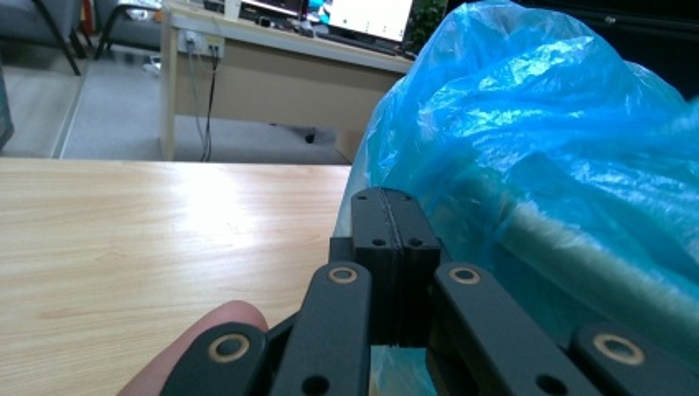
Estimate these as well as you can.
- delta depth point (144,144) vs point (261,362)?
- approx. 1.91 metres
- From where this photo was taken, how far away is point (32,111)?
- approx. 1.95 metres
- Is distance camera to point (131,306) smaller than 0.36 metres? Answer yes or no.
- yes
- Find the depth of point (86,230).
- approx. 0.33 metres
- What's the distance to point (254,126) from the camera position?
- approx. 2.70 metres
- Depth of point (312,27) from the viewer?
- approx. 1.94 metres
